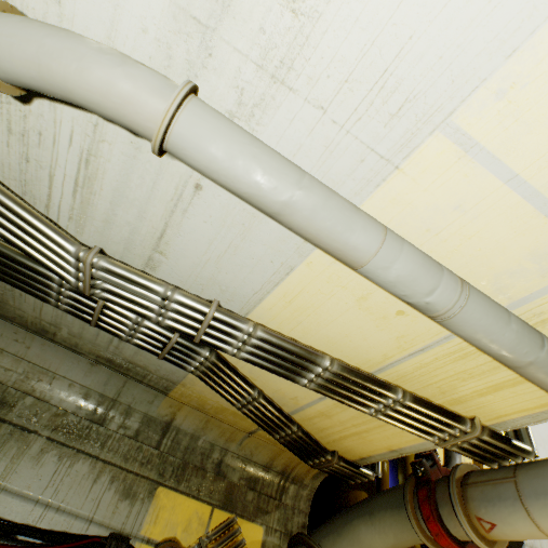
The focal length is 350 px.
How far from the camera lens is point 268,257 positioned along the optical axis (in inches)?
80.1

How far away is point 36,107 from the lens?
1653 millimetres

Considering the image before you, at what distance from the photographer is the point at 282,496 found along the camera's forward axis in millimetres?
4181

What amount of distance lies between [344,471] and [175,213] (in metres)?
3.41

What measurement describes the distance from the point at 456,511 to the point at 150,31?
3915 mm

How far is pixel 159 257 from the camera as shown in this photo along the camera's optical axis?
2.22 m

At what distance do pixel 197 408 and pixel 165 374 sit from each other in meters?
0.67

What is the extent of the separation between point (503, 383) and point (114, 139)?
2.83 m

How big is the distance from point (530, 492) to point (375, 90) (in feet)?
10.0

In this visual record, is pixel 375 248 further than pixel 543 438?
No

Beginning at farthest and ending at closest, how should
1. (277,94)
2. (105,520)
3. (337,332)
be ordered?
1. (105,520)
2. (337,332)
3. (277,94)

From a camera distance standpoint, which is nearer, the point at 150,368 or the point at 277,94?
the point at 277,94

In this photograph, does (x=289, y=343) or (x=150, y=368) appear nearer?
(x=289, y=343)

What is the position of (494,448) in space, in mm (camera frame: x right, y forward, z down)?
(1703, 2746, 1345)

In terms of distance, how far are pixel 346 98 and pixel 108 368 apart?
134 inches

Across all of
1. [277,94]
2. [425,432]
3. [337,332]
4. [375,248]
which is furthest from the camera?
[425,432]

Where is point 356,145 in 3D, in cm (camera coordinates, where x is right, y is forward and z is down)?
(35, 149, -55)

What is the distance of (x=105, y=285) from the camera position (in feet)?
7.63

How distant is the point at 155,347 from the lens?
9.21 ft

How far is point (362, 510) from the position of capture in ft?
12.0

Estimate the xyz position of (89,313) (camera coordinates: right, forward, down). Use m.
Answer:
(-1.45, 2.67, 0.31)

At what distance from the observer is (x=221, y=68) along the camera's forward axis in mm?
1377

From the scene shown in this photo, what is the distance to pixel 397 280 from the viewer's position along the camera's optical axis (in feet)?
5.23
